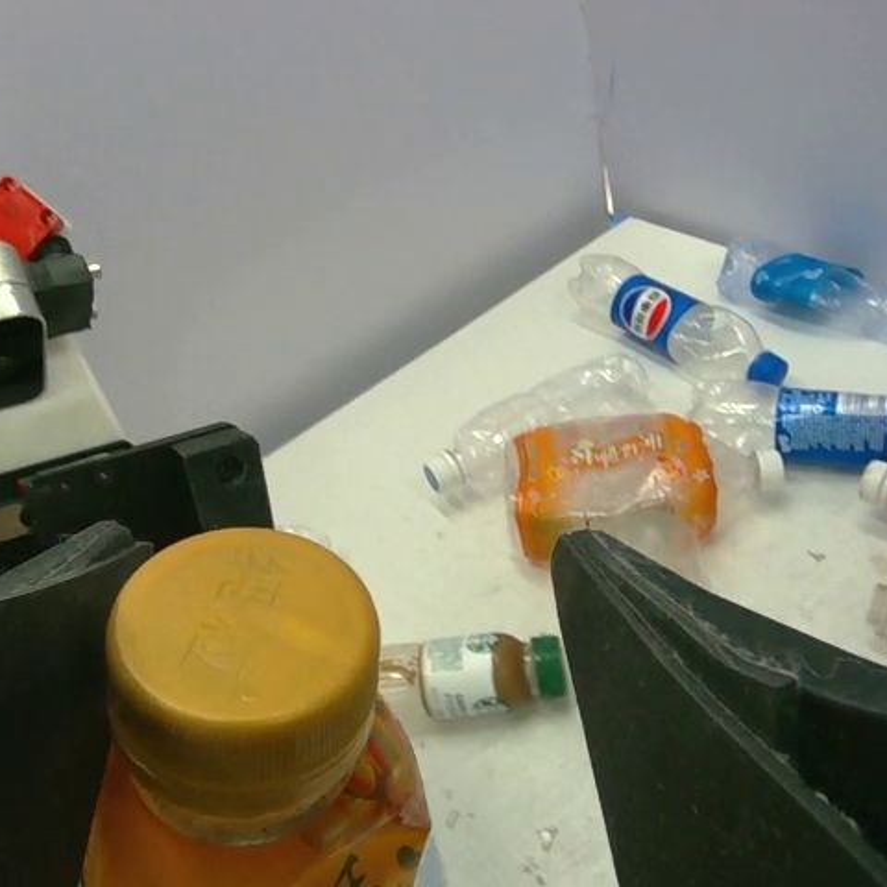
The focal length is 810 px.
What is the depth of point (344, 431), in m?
0.823
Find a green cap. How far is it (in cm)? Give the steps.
Position in the image: (540, 647)
Edges: (543, 637), (554, 697)
Apparent size = sqrt((554 - 543)^2 + (697 - 637)^2) = 61 px
Physical size: about 3.8 cm
Distance = focal length * physical size / apparent size = 810 * 3.8 / 61 = 50.5 cm
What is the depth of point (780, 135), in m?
0.727
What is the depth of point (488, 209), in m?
0.894
